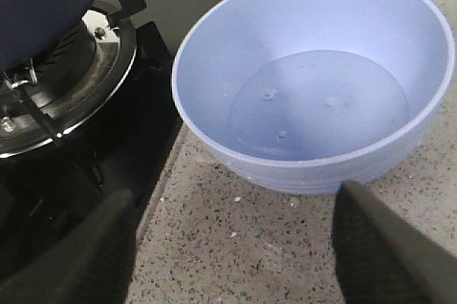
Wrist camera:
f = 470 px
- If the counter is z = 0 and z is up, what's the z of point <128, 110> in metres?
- 0.000 metres.
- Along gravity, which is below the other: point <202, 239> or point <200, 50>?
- Point <202, 239>.
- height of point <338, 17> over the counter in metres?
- 0.047 metres.
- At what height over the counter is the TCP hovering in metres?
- 0.141 metres.
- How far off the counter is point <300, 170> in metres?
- 0.070 metres.
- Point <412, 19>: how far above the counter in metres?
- 0.060 metres.
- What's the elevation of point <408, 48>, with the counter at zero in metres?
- 0.042 metres.
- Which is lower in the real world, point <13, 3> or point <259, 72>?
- Point <259, 72>.
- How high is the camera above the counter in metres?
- 0.246 metres.
